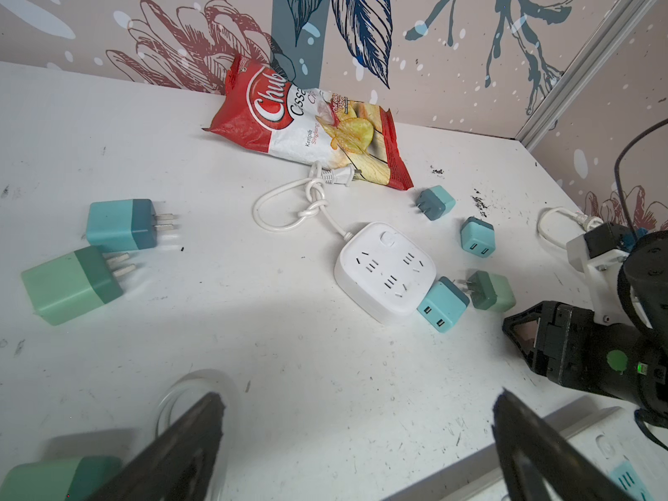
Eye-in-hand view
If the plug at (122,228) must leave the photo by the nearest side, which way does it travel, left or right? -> Left.
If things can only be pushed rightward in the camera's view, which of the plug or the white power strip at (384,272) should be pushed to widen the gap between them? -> The white power strip.
